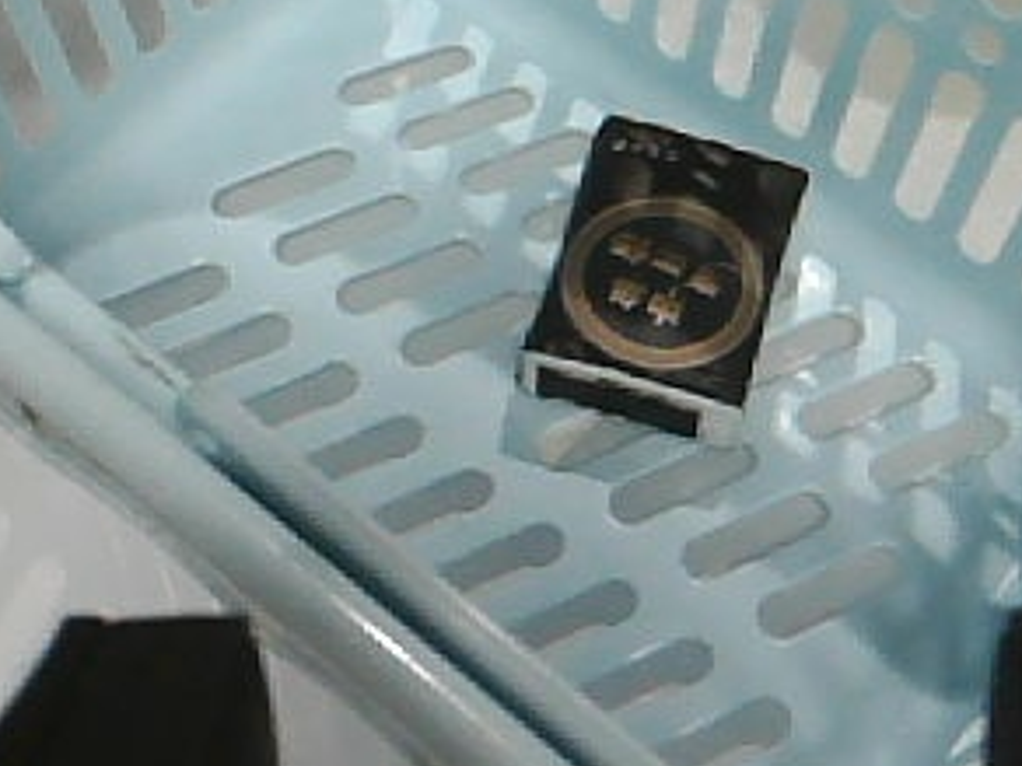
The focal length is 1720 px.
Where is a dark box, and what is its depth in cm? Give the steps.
Pixel: (677, 239)
Endpoints: (624, 414), (700, 142)
Size in pixels = sqrt((700 - 624)**2 + (414 - 142)**2) = 282 px
Actual size ~ 7.2 cm
Depth = focal length * actual size / size in pixels = 1720 * 7.2 / 282 = 43.9 cm
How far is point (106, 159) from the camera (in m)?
0.44
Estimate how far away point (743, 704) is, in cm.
38.9
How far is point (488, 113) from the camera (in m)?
0.47
